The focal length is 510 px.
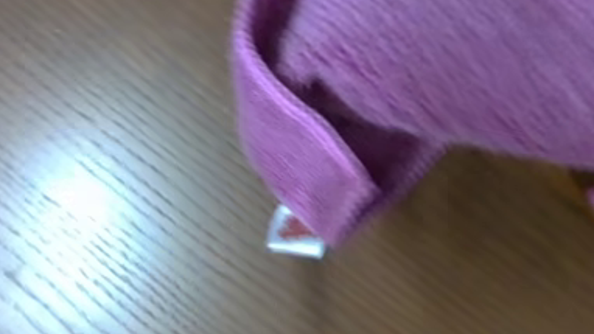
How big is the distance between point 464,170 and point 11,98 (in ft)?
0.529

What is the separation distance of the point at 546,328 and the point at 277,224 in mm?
106

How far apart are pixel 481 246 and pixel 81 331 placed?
0.504 ft

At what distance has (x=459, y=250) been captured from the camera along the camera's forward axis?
176 millimetres

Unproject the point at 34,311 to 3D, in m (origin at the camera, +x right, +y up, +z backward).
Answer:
(-0.100, -0.056, -0.194)

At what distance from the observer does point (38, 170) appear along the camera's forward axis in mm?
187

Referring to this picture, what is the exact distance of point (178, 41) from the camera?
6.98 inches

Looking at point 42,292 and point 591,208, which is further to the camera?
point 42,292

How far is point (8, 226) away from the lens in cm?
19.0

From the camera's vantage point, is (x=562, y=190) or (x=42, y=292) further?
(x=42, y=292)

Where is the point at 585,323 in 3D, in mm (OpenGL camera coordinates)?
(105, -57, -175)

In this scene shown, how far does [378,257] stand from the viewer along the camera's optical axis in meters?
0.179

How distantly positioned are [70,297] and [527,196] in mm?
172

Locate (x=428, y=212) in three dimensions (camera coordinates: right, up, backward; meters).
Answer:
(0.047, -0.016, -0.176)

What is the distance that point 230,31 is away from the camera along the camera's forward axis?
0.175 metres

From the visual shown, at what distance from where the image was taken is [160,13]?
0.177 meters

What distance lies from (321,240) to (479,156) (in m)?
0.062

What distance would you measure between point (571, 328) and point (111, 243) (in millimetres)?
172

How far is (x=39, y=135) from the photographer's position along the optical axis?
0.609 ft

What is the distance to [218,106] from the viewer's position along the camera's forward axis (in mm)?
178

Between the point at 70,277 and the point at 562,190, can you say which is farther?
the point at 70,277
